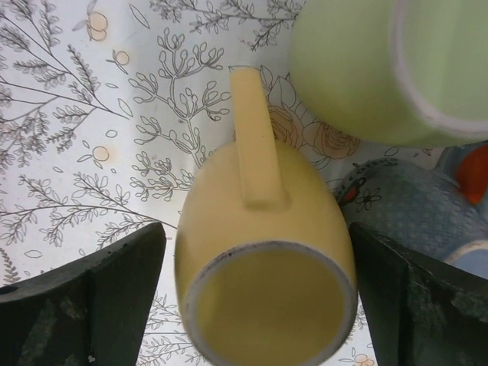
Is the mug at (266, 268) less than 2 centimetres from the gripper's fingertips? Nope.
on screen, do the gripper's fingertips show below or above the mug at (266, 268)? Above.
